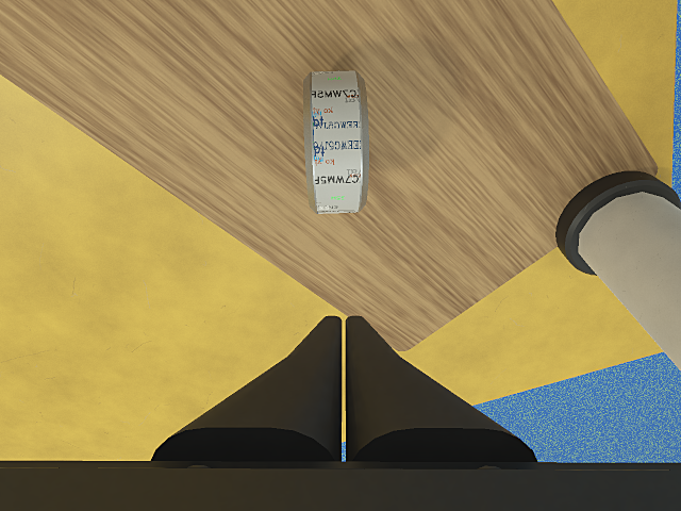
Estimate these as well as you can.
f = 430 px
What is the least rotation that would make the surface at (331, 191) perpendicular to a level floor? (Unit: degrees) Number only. 74
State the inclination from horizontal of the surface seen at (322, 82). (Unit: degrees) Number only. 73
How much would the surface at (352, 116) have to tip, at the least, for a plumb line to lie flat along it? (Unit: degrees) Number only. 51
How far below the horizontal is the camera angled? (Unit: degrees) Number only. 55
